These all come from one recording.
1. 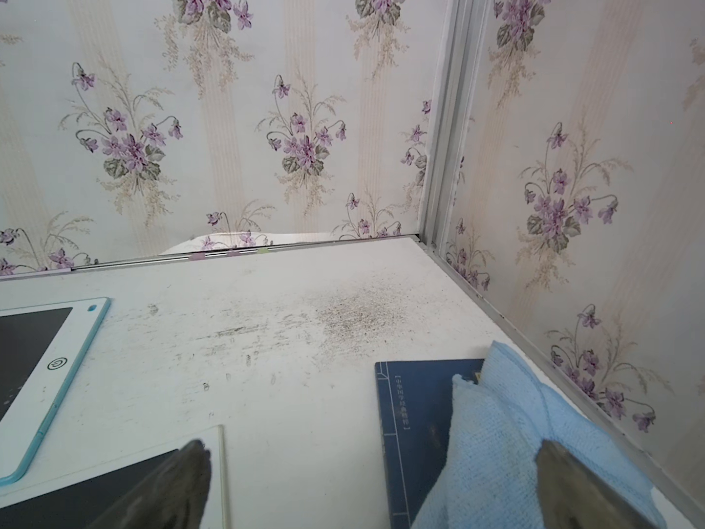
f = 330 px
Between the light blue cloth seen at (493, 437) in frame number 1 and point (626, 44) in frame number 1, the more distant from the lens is point (626, 44) in frame number 1.
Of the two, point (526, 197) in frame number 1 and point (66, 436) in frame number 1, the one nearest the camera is point (66, 436) in frame number 1.
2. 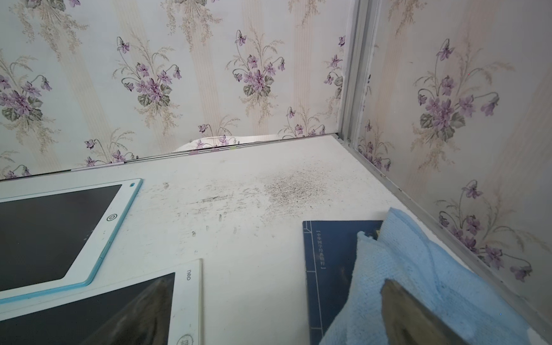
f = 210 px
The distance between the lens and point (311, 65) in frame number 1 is 482 millimeters.
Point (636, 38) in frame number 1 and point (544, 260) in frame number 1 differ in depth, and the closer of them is point (636, 38) in frame number 1.
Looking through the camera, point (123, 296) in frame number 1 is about 383 millimeters away.
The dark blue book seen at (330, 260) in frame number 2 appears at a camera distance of 236 millimeters.
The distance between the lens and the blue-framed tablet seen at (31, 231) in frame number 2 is 284 millimeters.
